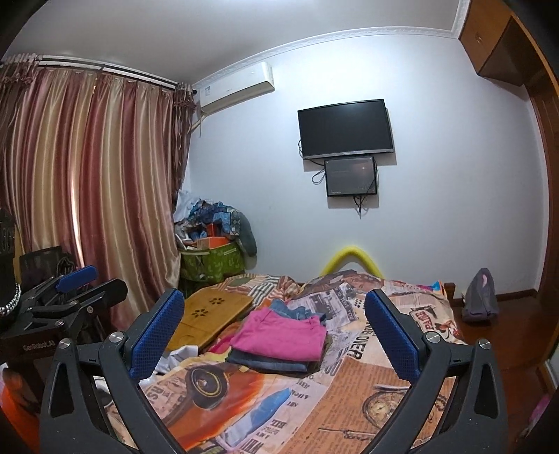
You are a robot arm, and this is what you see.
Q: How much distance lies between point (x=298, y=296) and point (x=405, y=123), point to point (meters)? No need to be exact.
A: 1.5
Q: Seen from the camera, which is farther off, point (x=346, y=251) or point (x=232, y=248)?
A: point (x=232, y=248)
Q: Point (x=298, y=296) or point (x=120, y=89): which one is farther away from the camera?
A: point (x=120, y=89)
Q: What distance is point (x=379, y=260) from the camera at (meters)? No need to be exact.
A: 1.6
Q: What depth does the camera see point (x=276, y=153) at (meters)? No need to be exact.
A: 1.8
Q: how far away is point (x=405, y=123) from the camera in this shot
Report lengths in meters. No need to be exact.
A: 1.3
